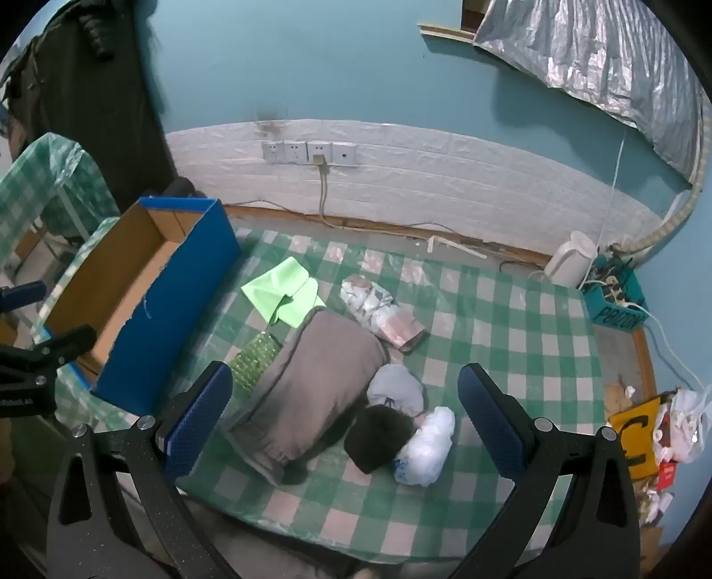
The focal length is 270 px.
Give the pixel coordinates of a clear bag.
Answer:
[378, 312]

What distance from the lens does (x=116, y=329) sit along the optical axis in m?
0.352

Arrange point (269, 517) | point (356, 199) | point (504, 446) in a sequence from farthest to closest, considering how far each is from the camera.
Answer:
point (356, 199), point (269, 517), point (504, 446)

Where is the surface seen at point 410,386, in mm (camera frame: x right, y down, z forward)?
(72, 107, 279)

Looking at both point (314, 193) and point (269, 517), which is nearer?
point (269, 517)

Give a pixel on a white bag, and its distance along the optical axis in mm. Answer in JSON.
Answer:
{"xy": [425, 446], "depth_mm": 227}

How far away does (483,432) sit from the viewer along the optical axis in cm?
7.7

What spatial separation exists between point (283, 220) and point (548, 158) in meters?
1.008

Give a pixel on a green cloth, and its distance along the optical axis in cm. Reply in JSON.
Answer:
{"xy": [281, 294], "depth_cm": 36.2}

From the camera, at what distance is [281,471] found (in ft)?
0.693

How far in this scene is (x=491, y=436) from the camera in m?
0.072

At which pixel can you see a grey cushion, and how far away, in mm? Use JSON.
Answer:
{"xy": [312, 383], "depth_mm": 269}

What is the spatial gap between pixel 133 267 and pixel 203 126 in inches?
28.19

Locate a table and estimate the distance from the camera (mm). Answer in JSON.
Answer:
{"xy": [499, 312], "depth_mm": 362}

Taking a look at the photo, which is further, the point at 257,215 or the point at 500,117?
the point at 257,215

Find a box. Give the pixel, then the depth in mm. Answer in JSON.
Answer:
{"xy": [169, 312], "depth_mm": 293}

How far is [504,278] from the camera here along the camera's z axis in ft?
1.242

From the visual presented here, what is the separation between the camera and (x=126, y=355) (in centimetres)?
22.6

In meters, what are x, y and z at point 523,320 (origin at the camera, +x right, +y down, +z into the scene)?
(0.272, 0.048, 0.352)

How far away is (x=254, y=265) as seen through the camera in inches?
15.81

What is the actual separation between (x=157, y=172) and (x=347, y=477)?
1262mm

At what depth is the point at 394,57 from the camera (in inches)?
21.05

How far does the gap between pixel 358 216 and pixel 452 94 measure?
564 millimetres
